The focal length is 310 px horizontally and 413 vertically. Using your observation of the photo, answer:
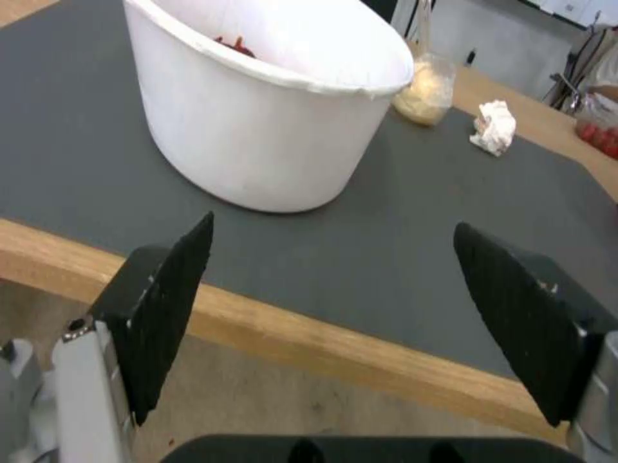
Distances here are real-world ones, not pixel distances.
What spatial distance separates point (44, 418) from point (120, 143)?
195 millimetres

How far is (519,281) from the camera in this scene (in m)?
0.09

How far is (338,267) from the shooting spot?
0.753 ft

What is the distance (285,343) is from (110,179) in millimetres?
143

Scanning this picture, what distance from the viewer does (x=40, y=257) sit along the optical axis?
0.17 meters

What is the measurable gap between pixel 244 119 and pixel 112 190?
0.10 metres

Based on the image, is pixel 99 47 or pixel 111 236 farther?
pixel 99 47

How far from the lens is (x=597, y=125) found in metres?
0.68

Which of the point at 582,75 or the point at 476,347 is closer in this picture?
the point at 476,347

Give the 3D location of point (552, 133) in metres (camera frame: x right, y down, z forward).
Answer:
(0.487, -0.151, 0.616)

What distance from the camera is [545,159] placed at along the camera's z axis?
50.3 cm

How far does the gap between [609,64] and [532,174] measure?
1890mm

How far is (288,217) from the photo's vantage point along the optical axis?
243mm

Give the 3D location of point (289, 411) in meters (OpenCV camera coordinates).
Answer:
(-0.050, 0.375, 0.879)

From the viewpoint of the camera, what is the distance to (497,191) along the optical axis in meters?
0.38

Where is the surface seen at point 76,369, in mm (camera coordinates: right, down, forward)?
(-50, 22, 67)

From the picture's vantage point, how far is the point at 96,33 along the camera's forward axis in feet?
0.99

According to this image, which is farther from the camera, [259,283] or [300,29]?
[300,29]

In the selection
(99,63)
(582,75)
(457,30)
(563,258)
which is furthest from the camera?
(457,30)

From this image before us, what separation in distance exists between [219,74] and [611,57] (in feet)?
7.74

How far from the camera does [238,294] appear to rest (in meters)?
0.19

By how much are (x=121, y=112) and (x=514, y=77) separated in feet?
12.09

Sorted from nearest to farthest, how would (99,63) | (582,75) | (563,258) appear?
(99,63)
(563,258)
(582,75)
